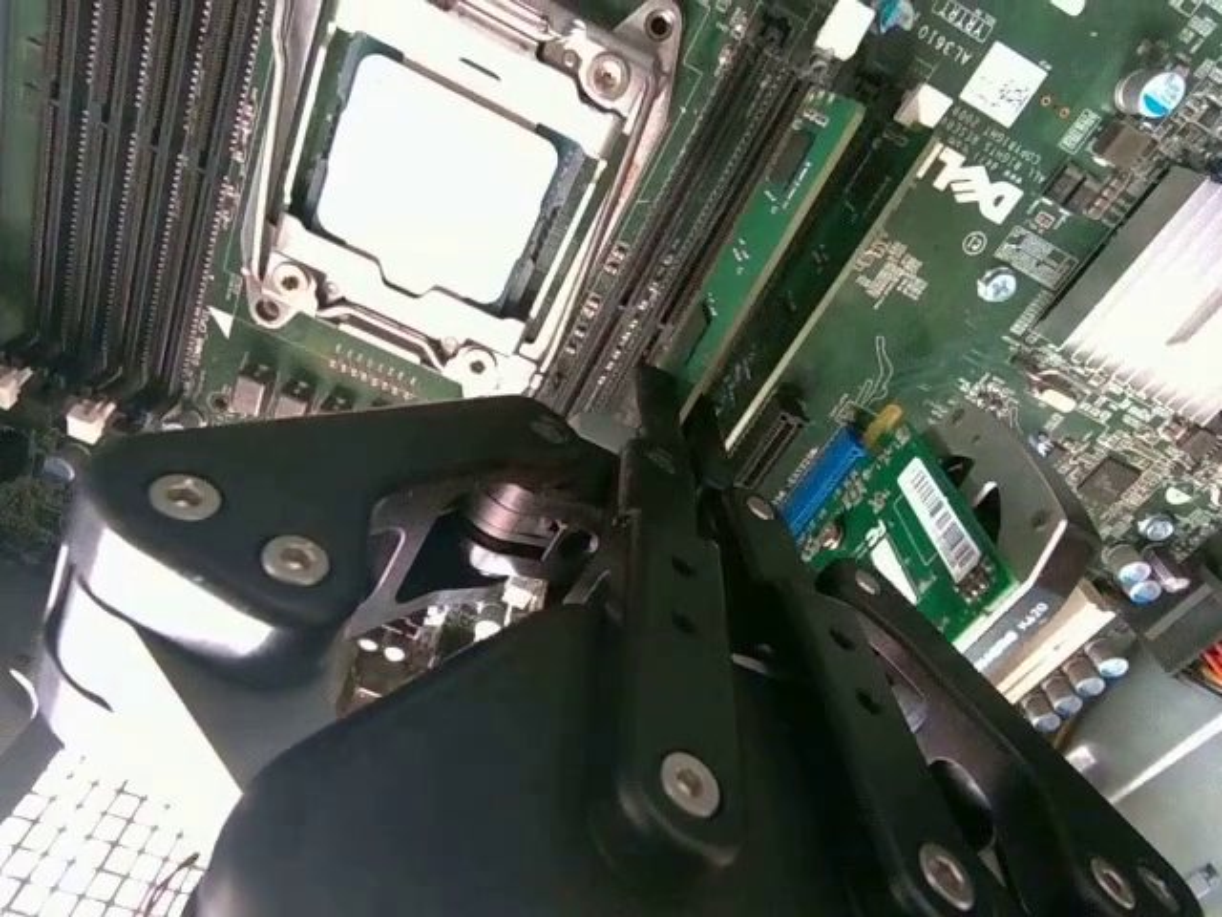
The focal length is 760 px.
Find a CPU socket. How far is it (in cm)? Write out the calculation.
Position in the image: (478, 138)
Endpoints: (297, 128), (623, 211)
Size in pixels = √((623 − 297)² + (211 − 128)²) = 336 px
True size ≈ 7.0 cm
Depth = focal length × true size ÷ size in pixels = 760 × 7.0 ÷ 336 = 15.8 cm
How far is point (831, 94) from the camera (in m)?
0.143
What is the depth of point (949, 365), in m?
0.182
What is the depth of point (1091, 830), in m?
0.086
